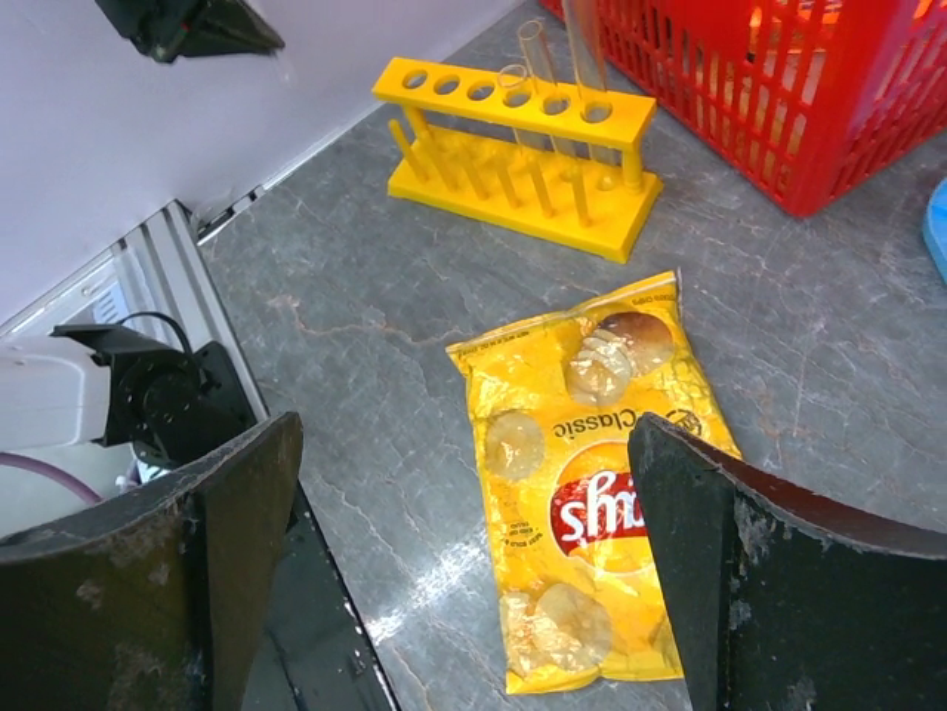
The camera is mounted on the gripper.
To place the yellow rack at x=580, y=203 at the red basket at x=810, y=92, the robot would have to move it horizontally to the right in the image.
Compared with the blue lid, the jaws are further to the left in the image.
The gripper is, relative to the chips bag at x=560, y=384 in this image, on the left.
The way the red basket at x=810, y=92 must go, vertically in the frame, to land at the blue lid is down.
Sliding the chips bag at x=560, y=384 over to the blue lid would move it in the image in this vertical direction: up.
The vertical direction in the picture that takes the yellow rack at x=580, y=203 to the chips bag at x=560, y=384 is down.
